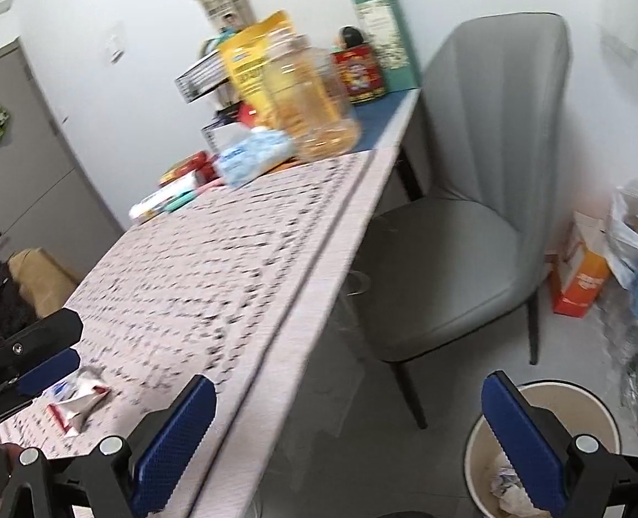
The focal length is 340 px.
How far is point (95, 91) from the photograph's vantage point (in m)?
1.209

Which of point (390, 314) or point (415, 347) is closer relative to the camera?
point (415, 347)

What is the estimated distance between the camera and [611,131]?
2.027 ft

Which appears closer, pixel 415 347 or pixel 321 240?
pixel 321 240

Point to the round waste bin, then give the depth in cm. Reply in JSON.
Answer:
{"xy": [593, 400], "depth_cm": 33.8}

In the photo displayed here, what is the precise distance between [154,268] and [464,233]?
637 millimetres

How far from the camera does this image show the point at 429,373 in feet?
3.138

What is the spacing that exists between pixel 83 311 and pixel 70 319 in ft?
1.626

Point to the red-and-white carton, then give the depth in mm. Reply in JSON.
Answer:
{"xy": [79, 396], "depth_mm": 262}

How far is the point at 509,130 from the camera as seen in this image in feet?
1.837

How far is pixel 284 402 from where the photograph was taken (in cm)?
21.3

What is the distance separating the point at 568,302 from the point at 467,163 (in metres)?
0.550

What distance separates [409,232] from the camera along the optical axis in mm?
800

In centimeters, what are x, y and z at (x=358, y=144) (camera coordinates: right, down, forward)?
(6.2, -18.8, 53.1)

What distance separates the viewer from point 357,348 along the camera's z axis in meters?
1.162

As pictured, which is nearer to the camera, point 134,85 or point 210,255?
point 210,255

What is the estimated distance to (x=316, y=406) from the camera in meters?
1.049

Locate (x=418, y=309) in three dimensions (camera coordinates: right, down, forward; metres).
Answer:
(0.186, 0.095, 0.611)

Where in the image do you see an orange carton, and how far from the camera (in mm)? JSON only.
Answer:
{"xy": [581, 282], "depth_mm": 754}

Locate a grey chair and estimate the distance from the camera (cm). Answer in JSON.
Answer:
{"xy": [458, 232], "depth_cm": 72.9}

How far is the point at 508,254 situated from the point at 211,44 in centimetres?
100.0
